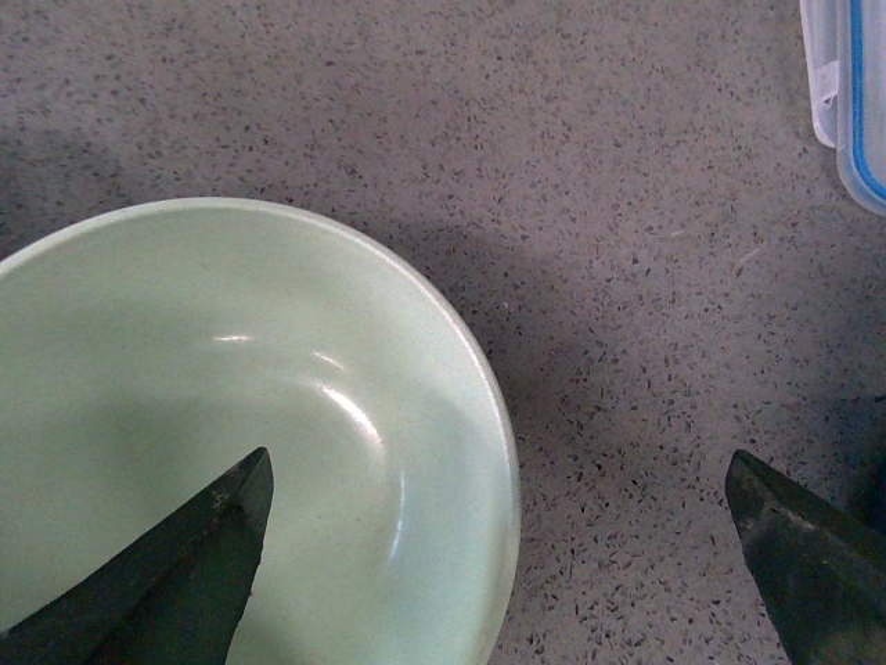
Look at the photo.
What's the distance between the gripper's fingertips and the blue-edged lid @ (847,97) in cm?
23.0 centimetres.
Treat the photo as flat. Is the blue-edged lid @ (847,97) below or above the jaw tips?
Above.
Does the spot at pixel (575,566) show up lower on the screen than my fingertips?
Yes.
